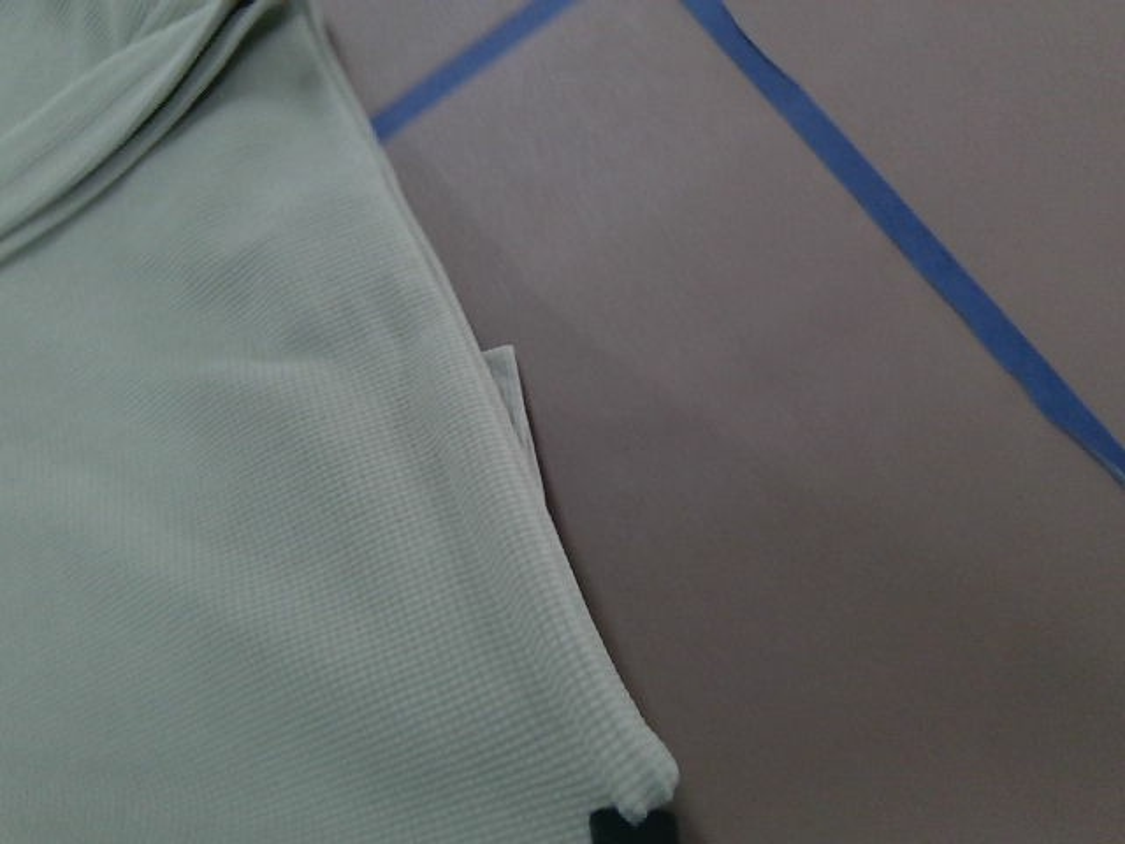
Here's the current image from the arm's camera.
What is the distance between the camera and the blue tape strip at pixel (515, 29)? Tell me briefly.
Close to 0.262 m.
